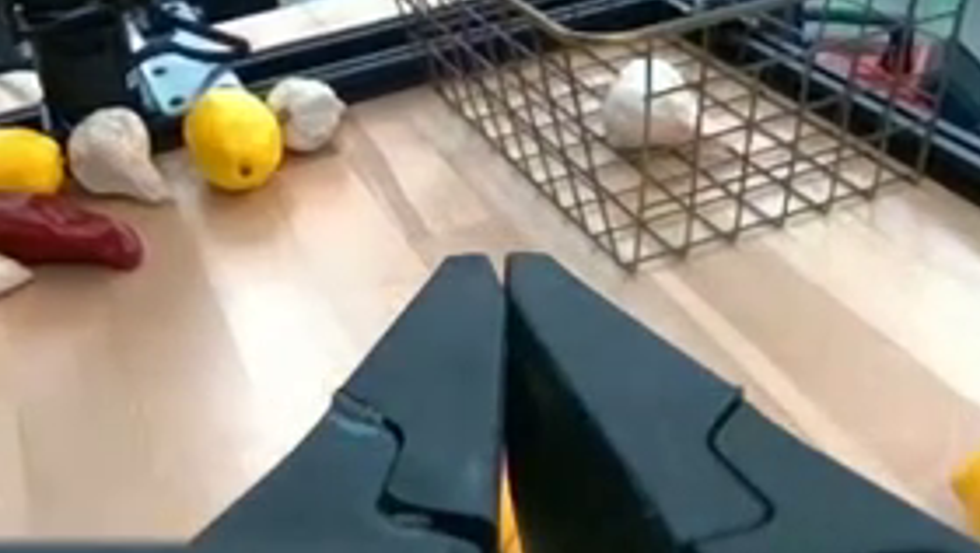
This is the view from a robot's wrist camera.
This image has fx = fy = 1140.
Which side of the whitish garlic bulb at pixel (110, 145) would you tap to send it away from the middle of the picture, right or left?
Right.
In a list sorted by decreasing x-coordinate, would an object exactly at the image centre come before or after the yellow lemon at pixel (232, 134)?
Before.
